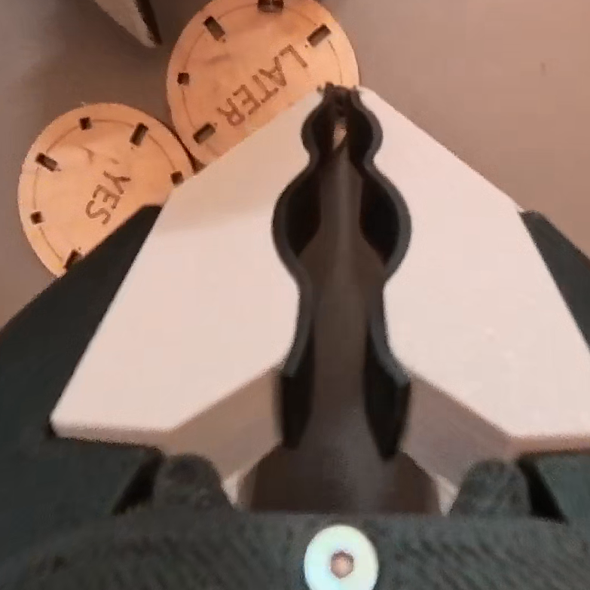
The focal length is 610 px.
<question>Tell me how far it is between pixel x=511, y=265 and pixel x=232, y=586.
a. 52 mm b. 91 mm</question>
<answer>a</answer>
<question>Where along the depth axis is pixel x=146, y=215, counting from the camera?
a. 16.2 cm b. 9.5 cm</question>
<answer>b</answer>
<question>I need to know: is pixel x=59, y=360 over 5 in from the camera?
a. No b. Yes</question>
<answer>a</answer>
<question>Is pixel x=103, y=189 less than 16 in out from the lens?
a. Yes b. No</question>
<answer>a</answer>
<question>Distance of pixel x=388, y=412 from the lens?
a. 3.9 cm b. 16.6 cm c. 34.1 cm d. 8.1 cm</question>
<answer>d</answer>
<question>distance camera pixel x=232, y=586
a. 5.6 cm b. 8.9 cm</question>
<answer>a</answer>
